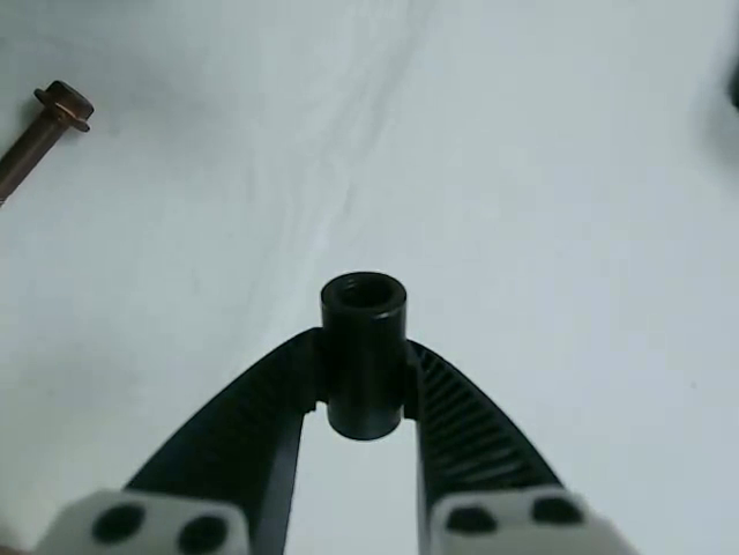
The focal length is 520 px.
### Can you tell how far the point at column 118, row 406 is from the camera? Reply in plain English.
The distance from the camera to the point at column 118, row 406 is 217 millimeters.

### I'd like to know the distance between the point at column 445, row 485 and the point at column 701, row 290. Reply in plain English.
The direct distance between the point at column 445, row 485 and the point at column 701, row 290 works out to 267 millimeters.

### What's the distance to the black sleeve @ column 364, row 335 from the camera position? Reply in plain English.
In camera coordinates, the black sleeve @ column 364, row 335 has a depth of 112 millimeters.

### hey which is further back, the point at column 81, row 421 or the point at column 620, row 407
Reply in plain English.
From the camera's viewpoint, the farther of the point at column 81, row 421 and the point at column 620, row 407 is the point at column 620, row 407.

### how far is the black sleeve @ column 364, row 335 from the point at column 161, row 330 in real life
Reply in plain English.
In the real scene, the point at column 161, row 330 and the black sleeve @ column 364, row 335 are separated by 137 millimeters, point to point.

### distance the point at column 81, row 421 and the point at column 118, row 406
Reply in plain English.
Taking depth into account, the point at column 81, row 421 and the point at column 118, row 406 are 15 millimeters apart.

